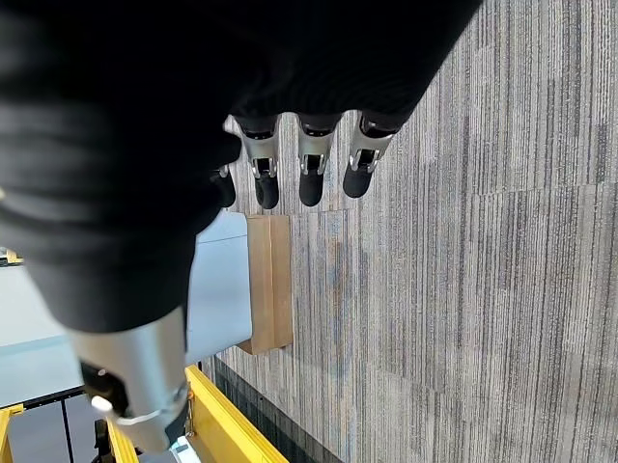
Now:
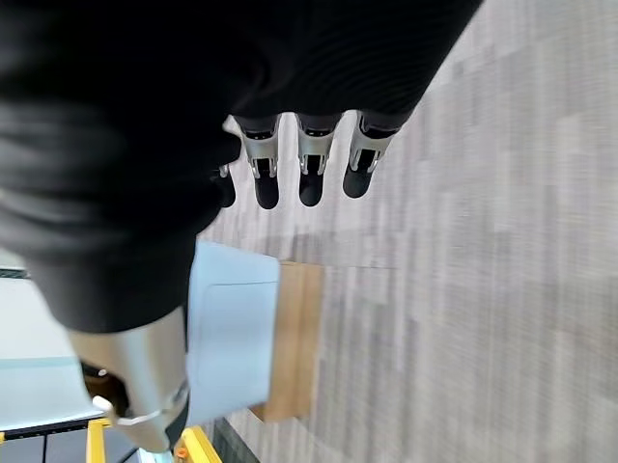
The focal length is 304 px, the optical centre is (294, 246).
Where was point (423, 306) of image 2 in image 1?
[371, 238]
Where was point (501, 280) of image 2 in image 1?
[427, 207]
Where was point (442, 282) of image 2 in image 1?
[384, 215]
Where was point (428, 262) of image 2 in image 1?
[372, 200]
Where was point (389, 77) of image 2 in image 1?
on the gripper
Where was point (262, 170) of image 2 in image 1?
on the gripper
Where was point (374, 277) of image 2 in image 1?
[331, 219]
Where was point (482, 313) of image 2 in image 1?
[414, 237]
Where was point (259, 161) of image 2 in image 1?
on the gripper
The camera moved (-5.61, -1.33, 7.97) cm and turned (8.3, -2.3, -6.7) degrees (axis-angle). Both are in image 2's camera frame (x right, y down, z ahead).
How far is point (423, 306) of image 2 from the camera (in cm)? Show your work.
Match in image 1: (371, 238)
Lens distortion: small
Corrected for the turn = (371, 238) rotated by (-8.3, 2.3, 6.7) degrees = (383, 292)
Disparity in x = 383 - 423 = -40 px
Pixels from centre = 383 - 294 = 89 px
Depth = (focal length * move right - pixels from centre * move ahead) / disparity = (304 * (-5.61) - 89 * 7.97) / (-40) = (-1705.44 - 709.33) / (-40) = -2414.77 / (-40) = 60.4 cm
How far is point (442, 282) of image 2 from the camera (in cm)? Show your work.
Match in image 1: (384, 215)
Lens distortion: small
Corrected for the turn = (384, 215) rotated by (-8.3, 2.3, 6.7) degrees = (398, 270)
Disparity in x = 398 - 442 = -44 px
Pixels from centre = 398 - 294 = 104 px
Depth = (focal length * move right - pixels from centre * move ahead) / disparity = (304 * (-5.61) - 104 * 7.97) / (-44) = (-1705.44 - 828.88) / (-44) = -2534.32 / (-44) = 57.6 cm
